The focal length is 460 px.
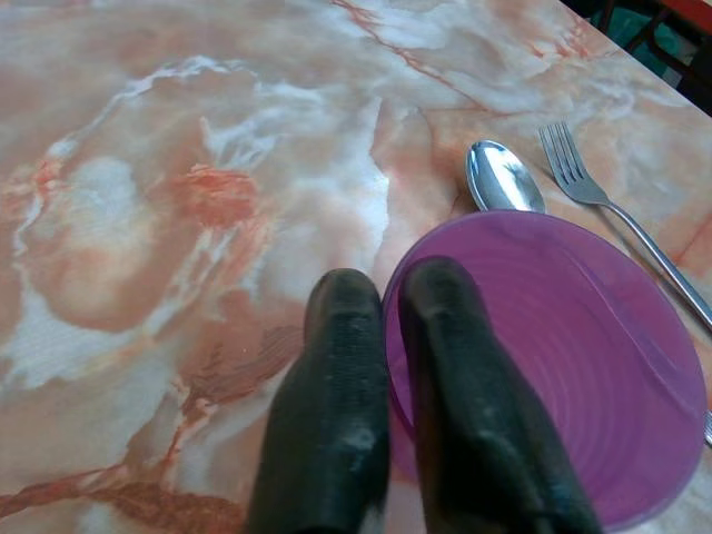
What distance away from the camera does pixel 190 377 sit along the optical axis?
16.7 cm

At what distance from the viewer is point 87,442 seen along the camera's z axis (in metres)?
0.15

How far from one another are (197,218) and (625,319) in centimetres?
17.6

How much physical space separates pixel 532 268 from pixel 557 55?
0.916 feet

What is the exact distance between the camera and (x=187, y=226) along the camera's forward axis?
0.675 feet

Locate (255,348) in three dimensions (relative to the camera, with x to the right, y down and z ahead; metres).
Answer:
(-0.041, 0.033, 0.177)

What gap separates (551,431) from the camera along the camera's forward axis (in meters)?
0.06

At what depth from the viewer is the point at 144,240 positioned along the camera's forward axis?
199 millimetres

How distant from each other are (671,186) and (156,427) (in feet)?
0.99

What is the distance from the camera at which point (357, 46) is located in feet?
1.01

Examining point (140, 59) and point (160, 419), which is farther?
point (140, 59)

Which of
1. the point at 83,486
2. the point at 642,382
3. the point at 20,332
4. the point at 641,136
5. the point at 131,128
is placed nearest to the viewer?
the point at 642,382

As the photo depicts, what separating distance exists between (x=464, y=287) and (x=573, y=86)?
0.960ft

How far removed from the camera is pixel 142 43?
0.28 metres

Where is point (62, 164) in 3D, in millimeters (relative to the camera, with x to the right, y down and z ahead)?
(-145, -50, 217)

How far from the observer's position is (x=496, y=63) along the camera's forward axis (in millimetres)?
319

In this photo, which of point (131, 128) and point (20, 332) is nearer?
point (20, 332)

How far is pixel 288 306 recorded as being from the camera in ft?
0.62

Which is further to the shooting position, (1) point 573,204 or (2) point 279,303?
(1) point 573,204

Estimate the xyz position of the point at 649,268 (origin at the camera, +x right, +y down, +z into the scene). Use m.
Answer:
(0.149, 0.002, 0.229)

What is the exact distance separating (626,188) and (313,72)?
203mm

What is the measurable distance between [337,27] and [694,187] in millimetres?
256

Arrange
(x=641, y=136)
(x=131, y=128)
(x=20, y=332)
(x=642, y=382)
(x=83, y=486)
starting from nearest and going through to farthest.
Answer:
(x=642, y=382) < (x=83, y=486) < (x=20, y=332) < (x=131, y=128) < (x=641, y=136)
